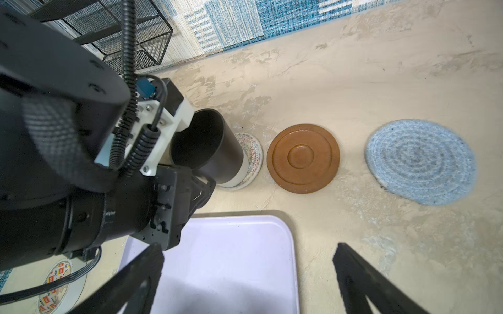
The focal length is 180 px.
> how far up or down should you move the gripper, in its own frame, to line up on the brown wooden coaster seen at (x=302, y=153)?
It's 0.035 m down.
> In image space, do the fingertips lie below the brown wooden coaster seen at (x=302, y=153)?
Yep.
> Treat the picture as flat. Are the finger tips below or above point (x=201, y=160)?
The finger tips appear below point (x=201, y=160) in the picture.
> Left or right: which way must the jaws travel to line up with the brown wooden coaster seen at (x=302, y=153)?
Right, as far as I can tell.
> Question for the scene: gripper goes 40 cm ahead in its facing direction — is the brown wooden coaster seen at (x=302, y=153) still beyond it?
Nope.
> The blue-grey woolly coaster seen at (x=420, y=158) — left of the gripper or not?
Nope.
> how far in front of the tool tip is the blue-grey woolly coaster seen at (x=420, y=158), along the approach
0.140 m from the fingertips.
